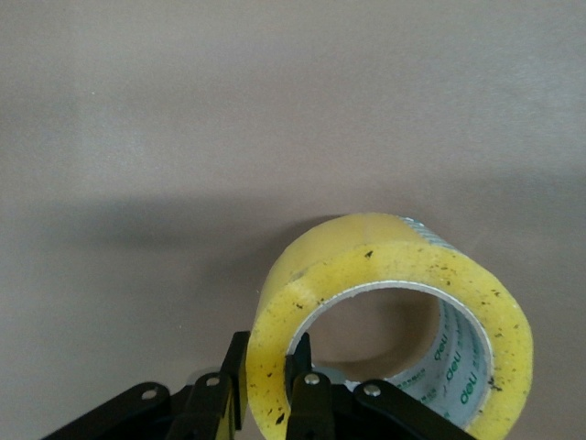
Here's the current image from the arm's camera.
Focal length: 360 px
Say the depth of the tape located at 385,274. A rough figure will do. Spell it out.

Thirteen centimetres

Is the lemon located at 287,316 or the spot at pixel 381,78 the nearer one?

Can't see any lemon

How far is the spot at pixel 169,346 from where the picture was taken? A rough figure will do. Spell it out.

Twenty-three centimetres

